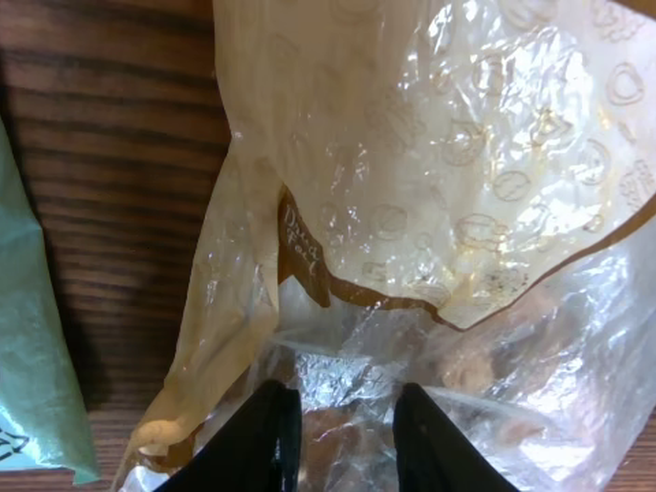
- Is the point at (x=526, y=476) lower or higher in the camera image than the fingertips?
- lower
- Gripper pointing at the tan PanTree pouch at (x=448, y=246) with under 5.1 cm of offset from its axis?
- yes
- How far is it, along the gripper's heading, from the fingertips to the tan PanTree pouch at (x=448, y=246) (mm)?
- approximately 19 mm
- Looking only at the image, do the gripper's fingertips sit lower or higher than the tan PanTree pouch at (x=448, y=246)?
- lower
